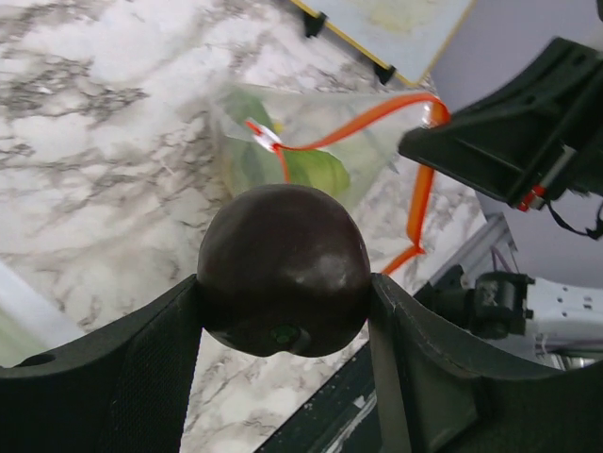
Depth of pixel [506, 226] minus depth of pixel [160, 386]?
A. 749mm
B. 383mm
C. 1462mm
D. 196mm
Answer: A. 749mm
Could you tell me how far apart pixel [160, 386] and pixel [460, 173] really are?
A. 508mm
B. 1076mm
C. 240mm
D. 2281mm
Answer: C. 240mm
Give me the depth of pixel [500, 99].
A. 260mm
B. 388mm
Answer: A. 260mm
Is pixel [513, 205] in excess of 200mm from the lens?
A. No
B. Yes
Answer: B. Yes
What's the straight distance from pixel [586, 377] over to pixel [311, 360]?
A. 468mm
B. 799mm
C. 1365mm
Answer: A. 468mm
